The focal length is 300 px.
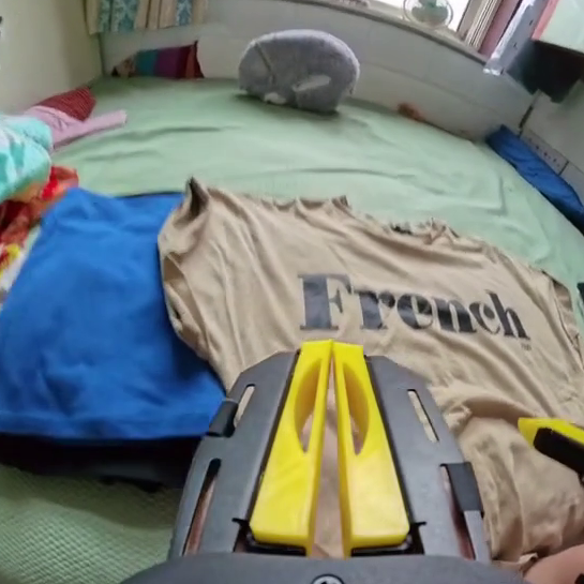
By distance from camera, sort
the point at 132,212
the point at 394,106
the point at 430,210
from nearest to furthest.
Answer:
the point at 132,212 → the point at 430,210 → the point at 394,106

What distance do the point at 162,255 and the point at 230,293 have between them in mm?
85

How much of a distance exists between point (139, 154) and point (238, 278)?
534 mm

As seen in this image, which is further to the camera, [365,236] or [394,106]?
[394,106]

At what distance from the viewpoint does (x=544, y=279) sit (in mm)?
513

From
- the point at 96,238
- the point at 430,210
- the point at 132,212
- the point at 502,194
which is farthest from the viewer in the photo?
the point at 502,194

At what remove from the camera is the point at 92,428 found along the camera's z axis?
0.215 metres

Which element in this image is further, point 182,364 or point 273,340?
point 273,340

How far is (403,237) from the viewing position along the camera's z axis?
1.680 ft

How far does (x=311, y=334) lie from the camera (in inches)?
13.98

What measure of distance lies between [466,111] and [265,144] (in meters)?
1.358

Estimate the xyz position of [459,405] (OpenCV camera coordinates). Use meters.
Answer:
(0.196, 0.127, 0.298)

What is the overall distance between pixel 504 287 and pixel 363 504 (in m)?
0.570

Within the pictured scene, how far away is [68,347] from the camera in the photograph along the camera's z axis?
9.60 inches

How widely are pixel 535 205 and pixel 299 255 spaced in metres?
1.072

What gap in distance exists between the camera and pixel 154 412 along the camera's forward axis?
9.19 inches

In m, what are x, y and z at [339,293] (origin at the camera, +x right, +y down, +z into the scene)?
(0.064, 0.001, 0.410)

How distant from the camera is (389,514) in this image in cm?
5.4

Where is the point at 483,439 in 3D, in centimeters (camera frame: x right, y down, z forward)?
(22.7, 16.7, 27.8)

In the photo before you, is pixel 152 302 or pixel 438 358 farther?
pixel 438 358

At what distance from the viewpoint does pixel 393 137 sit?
1.011 m

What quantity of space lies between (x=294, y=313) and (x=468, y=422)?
25.5 cm

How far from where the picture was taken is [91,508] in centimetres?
20.8
